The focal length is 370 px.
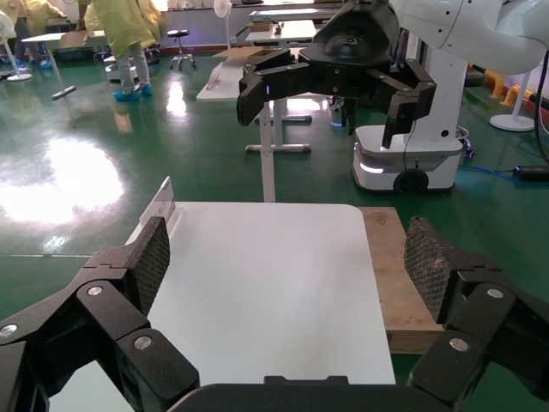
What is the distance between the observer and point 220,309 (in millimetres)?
703

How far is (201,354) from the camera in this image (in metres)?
0.623

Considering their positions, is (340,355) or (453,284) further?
(340,355)

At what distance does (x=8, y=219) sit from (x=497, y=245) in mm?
2845

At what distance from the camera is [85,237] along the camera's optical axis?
7.090 ft

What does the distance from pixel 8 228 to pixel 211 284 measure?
6.826ft

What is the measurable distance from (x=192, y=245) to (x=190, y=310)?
0.189m

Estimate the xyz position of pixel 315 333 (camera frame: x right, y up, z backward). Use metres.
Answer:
(0.073, -0.230, -0.671)

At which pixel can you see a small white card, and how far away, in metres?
[162, 201], 0.893 metres

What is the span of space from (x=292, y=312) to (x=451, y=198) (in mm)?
1913

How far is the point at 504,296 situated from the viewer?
0.104 metres

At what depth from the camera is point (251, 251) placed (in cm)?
84.6

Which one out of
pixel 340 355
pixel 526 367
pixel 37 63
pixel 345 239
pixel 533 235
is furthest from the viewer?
pixel 37 63

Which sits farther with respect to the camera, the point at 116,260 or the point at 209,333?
the point at 209,333

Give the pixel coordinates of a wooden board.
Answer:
(395, 274)

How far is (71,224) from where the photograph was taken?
2.262 metres

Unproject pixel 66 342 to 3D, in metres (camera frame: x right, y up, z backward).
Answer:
(-0.056, -0.037, -0.098)

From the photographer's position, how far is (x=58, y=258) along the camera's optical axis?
2.012 m

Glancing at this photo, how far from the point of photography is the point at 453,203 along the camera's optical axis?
2.242 metres
